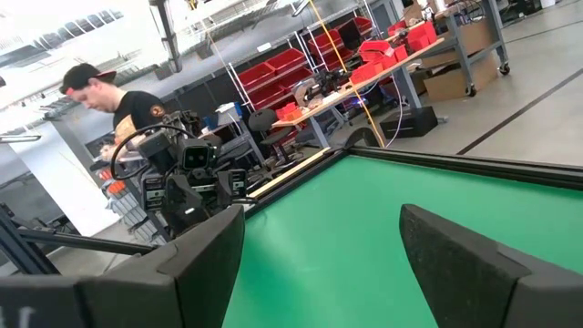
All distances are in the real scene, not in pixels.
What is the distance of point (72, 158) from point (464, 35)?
5301 millimetres

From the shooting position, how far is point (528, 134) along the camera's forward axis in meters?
1.969

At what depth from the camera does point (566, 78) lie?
2451 millimetres

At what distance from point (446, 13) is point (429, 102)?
3.318 feet

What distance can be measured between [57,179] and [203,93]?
2.495 m

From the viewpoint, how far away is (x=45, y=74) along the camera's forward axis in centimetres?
352.3

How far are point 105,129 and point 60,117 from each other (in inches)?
22.86

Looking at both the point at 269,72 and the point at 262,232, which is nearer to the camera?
the point at 262,232

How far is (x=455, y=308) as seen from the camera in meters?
0.076

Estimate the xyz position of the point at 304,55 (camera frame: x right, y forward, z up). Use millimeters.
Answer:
(157, 3907, 1470)

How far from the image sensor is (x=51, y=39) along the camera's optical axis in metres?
3.135

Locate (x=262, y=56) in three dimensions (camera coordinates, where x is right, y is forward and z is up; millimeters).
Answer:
(-430, 4223, 1563)

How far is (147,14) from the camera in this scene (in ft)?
11.043

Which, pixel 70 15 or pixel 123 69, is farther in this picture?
pixel 123 69

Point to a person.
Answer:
[119,91]

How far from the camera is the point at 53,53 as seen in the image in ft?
10.823

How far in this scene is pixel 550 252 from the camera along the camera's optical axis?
10.43 inches
